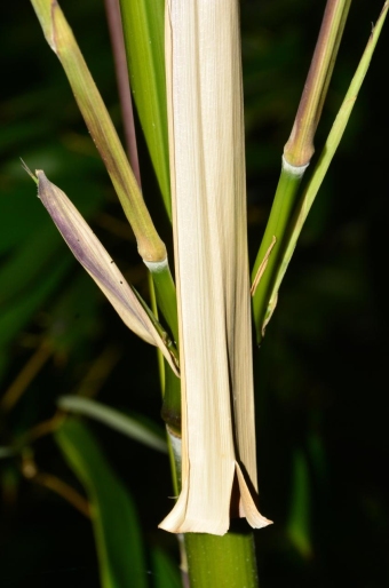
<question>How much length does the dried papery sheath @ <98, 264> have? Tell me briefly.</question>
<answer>Best guess, 5.2 cm.</answer>
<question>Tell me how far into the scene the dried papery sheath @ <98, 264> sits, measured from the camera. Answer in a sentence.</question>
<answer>It's roughly 23.3 cm from the lens.</answer>
